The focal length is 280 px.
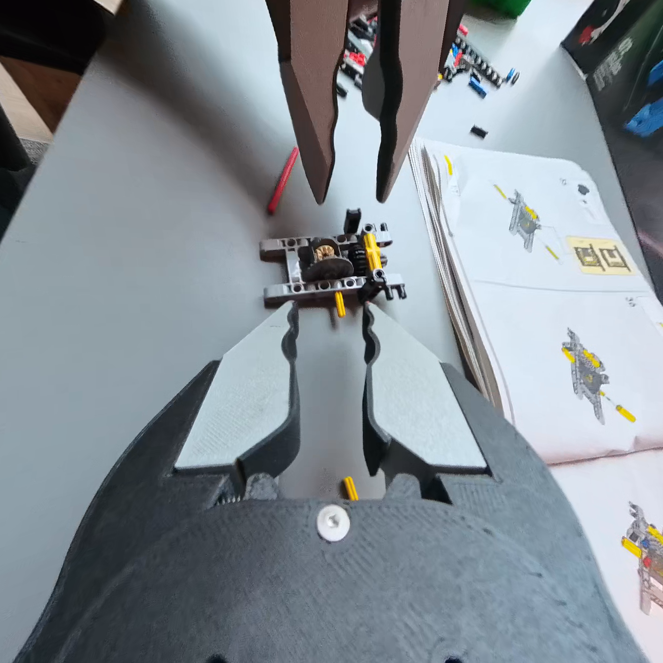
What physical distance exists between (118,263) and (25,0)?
23.6 cm

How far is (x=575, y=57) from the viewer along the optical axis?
0.361 meters

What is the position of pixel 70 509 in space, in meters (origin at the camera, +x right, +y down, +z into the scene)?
(-0.111, 0.076, 0.118)

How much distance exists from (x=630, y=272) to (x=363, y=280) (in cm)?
25.2

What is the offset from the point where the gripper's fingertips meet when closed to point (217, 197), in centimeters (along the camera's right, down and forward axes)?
(-7.5, -7.5, 3.2)

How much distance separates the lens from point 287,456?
0.239 feet

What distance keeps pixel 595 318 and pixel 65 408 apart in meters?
0.341

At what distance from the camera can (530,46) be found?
0.356 metres

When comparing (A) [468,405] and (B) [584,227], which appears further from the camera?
(B) [584,227]

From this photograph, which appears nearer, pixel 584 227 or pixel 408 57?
pixel 408 57

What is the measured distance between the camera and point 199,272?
6.50 inches

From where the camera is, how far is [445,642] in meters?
0.038

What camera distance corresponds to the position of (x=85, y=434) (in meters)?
0.128

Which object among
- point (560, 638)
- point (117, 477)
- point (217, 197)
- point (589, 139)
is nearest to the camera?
point (560, 638)

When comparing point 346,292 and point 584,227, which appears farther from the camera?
point 584,227

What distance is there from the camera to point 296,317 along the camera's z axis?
13.1cm

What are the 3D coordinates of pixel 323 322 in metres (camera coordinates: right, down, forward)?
(-0.005, -0.006, 0.172)

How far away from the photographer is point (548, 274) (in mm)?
222

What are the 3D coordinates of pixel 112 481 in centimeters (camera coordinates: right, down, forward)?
(-4.7, 3.2, 6.0)

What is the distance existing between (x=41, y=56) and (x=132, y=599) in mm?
358

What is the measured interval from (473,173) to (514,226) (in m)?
0.059

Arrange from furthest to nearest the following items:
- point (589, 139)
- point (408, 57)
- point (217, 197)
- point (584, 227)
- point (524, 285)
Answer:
point (589, 139), point (584, 227), point (524, 285), point (217, 197), point (408, 57)

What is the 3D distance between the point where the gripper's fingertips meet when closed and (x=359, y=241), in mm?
53

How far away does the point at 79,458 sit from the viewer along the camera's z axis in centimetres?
12.4

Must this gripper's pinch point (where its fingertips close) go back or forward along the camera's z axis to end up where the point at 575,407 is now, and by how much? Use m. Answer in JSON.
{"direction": "forward", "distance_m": 0.022}

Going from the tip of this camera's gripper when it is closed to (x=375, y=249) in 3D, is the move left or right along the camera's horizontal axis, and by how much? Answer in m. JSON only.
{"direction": "right", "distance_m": 0.027}

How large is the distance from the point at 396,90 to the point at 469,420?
0.530ft
